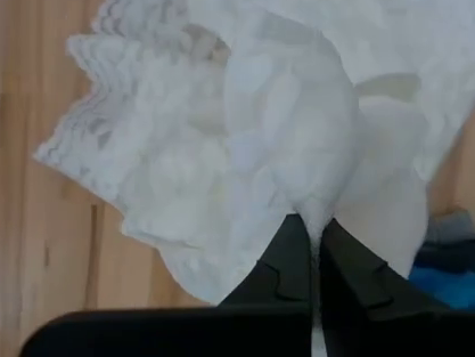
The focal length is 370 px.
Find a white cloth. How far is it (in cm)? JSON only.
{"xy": [209, 122], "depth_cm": 27.7}
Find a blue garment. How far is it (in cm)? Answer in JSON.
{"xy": [469, 290], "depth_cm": 23.3}
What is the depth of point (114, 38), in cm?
28.5
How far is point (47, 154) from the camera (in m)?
0.302
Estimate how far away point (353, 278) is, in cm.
7.0
